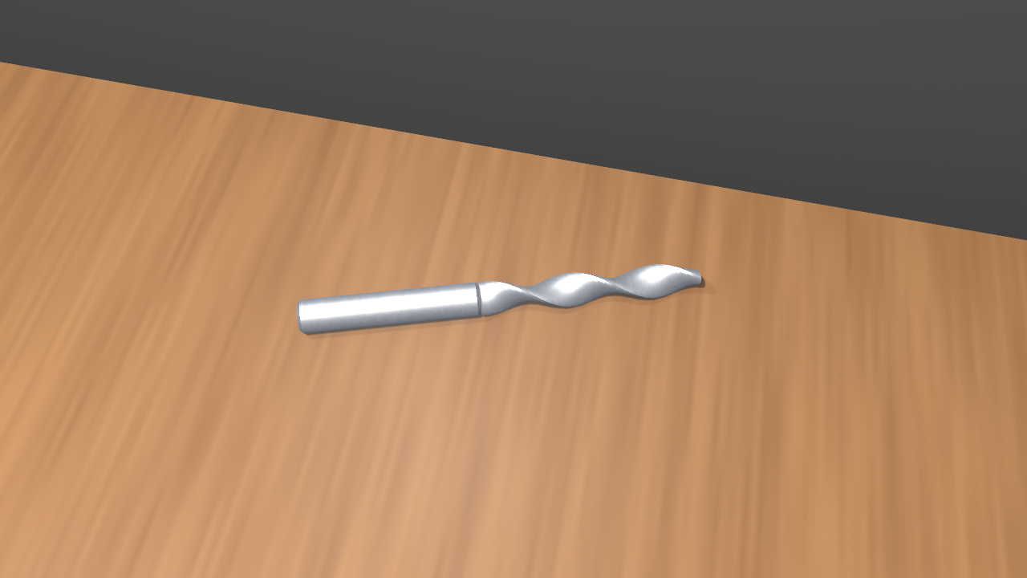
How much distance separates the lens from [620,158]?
24.3cm

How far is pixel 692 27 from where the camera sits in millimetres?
211

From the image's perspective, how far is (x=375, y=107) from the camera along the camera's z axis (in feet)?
0.820

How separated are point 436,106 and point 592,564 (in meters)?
0.106

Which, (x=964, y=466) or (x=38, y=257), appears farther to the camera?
(x=38, y=257)

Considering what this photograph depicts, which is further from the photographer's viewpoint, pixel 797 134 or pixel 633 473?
pixel 797 134

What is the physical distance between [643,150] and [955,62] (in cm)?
6.5

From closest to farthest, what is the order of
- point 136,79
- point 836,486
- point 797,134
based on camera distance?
point 836,486 → point 797,134 → point 136,79

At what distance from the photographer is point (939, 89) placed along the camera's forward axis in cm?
20.8

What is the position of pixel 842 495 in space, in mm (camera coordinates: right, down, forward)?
(58, 36, 198)

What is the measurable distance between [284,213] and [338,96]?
30mm

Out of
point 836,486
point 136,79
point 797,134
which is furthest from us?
point 136,79

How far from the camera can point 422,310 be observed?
218mm

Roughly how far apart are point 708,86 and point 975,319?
69 millimetres

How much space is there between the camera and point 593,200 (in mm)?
241

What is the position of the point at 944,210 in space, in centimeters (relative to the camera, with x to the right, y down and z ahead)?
(8.8, -1.6, 23.1)

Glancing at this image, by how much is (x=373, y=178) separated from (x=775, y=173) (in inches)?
3.37

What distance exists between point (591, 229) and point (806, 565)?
0.082 meters

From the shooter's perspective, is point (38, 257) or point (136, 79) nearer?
point (38, 257)

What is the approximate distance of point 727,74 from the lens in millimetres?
217

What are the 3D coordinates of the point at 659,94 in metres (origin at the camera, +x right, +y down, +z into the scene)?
(0.029, -0.039, 0.226)

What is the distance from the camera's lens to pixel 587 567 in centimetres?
19.1

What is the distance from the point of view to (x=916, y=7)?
0.641ft
